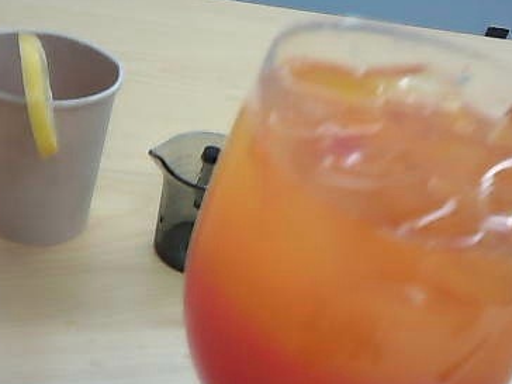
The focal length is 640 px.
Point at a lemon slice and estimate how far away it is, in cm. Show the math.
Position in the image: (35, 93)
Opposite edges: (30, 33), (46, 158)
Size in pixels = √((46 - 30)² + (158 - 33)²) = 126 px
True size ≈ 5.2 cm
Distance = focal length · true size / size in pixels = 640 · 5.2 / 126 = 26.4 cm
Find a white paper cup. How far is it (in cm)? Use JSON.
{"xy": [31, 194], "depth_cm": 31.5}
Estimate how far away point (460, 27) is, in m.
2.23
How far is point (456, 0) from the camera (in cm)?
215.2
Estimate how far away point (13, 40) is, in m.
0.33
